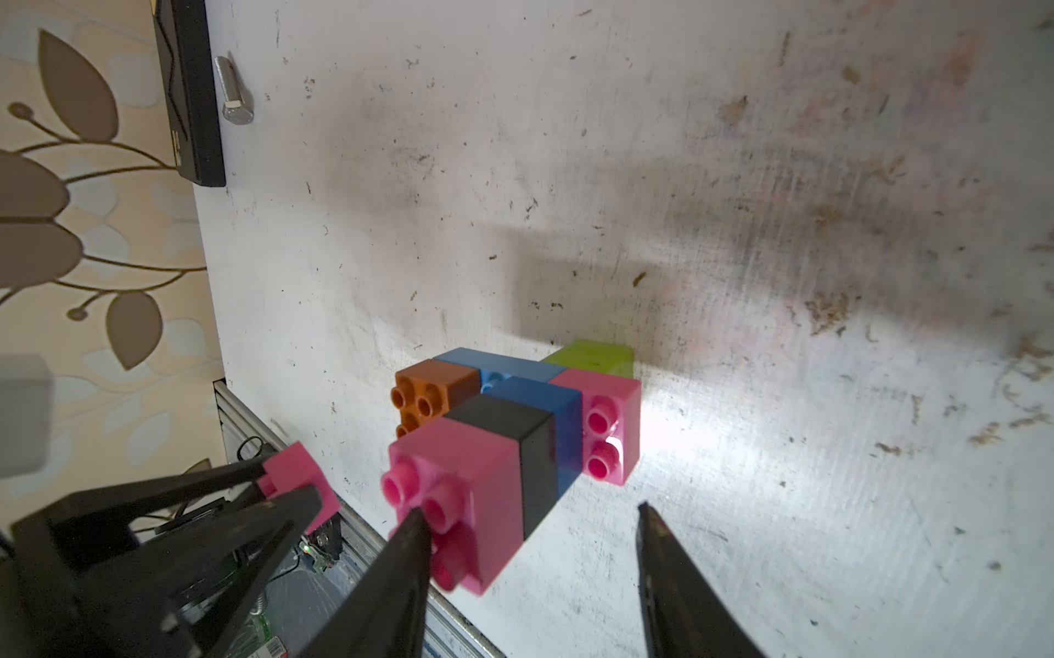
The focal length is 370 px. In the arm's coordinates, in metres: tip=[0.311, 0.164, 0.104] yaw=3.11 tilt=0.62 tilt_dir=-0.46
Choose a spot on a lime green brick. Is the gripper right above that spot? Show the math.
Lime green brick: pixel (587, 355)
Where the gripper would land: (614, 440)
Offset right in the image ≈ -0.028 m
Offset up in the image ≈ 0.017 m
Image right, in the arm's axes = (cos(yaw), sin(yaw)) = (cos(3.11), sin(3.11)) = (-1.000, 0.032)
Image up, in the arm's axes = (-sin(yaw), cos(yaw)) = (-0.032, -1.000)
Move = offset right × image right + offset up × image up = -0.028 × (-1.000, 0.032) + 0.017 × (-0.032, -1.000) = (0.027, -0.018) m
New position = tip + move = (0.311, 0.164) + (0.027, -0.018) = (0.338, 0.146) m
Distance to move = √(0.027² + (-0.018)²) = 0.032 m
Lined up (within 0.02 m)? 0.032 ≥ 0.02, so no
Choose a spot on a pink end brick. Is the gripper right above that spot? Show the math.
Pink end brick: pixel (609, 393)
Where the gripper would land: (614, 440)
Offset right in the image ≈ -0.004 m
Offset up in the image ≈ 0.015 m
Image right, in the arm's axes = (cos(yaw), sin(yaw)) = (cos(3.11), sin(3.11)) = (-1.000, 0.032)
Image up, in the arm's axes = (-sin(yaw), cos(yaw)) = (-0.032, -1.000)
Move = offset right × image right + offset up × image up = -0.004 × (-1.000, 0.032) + 0.015 × (-0.032, -1.000) = (0.004, -0.015) m
New position = tip + move = (0.311, 0.164) + (0.004, -0.015) = (0.315, 0.149) m
Distance to move = √(0.004² + (-0.015)²) = 0.016 m
Lined up (within 0.02 m)? 0.016 < 0.02, so yes
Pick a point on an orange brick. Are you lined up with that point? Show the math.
Orange brick: pixel (433, 385)
Where the gripper would land: (614, 440)
Offset right in the image ≈ -0.072 m
Offset up in the image ≈ 0.011 m
Image right, in the arm's axes = (cos(yaw), sin(yaw)) = (cos(3.11), sin(3.11)) = (-1.000, 0.032)
Image up, in the arm's axes = (-sin(yaw), cos(yaw)) = (-0.032, -1.000)
Move = offset right × image right + offset up × image up = -0.072 × (-1.000, 0.032) + 0.011 × (-0.032, -1.000) = (0.072, -0.013) m
New position = tip + move = (0.311, 0.164) + (0.072, -0.013) = (0.383, 0.151) m
Distance to move = √(0.072² + (-0.013)²) = 0.073 m
Lined up (within 0.02 m)? 0.073 ≥ 0.02, so no
